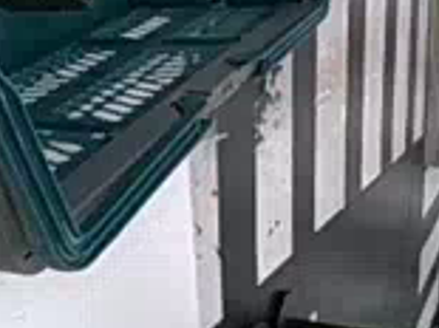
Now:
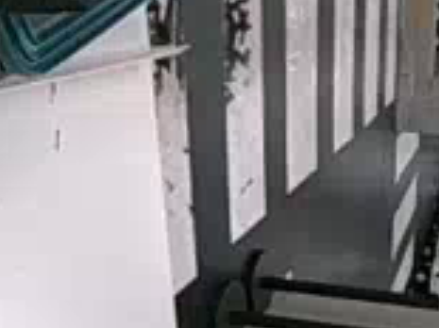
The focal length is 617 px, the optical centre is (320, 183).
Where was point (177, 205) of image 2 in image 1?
[205, 248]
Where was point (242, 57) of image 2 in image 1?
[272, 99]
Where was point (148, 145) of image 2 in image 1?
[183, 232]
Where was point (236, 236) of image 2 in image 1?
[262, 277]
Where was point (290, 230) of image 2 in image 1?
[316, 269]
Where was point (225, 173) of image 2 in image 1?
[253, 215]
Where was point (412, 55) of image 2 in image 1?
out of view
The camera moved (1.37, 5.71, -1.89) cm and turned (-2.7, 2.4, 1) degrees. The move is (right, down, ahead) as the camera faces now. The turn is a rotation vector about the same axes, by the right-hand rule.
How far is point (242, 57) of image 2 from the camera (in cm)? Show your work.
Same point in image 1: (272, 99)
Lens distortion: small
Without the rotation = (272, 99) rotated by (2.7, -2.4, -1) degrees = (244, 70)
Disparity in y = 70 − 57 = 13 px
Pixels from centre = 70 − 183 = -113 px
Depth = (focal length × move down − pixels from centre × move ahead) ÷ disparity = (617 × 5.71 − (-113) × (-1.89)) ÷ 13 = (3523.07 − 213.57) ÷ 13 = 3309.5 ÷ 13 = 254.6 cm
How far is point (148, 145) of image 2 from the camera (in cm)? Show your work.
Same point in image 1: (183, 232)
Lens distortion: small
Without the rotation = (183, 232) rotated by (2.7, -2.4, -1) degrees = (157, 206)
Disparity in y = 206 − 145 = 61 px
Pixels from centre = 206 − 183 = 23 px
Depth = (focal length × move down − pixels from centre × move ahead) ÷ disparity = (617 × 5.71 − 23 × (-1.89)) ÷ 61 = (3523.07 − (-43.47)) ÷ 61 = 3566.54 ÷ 61 = 58.5 cm
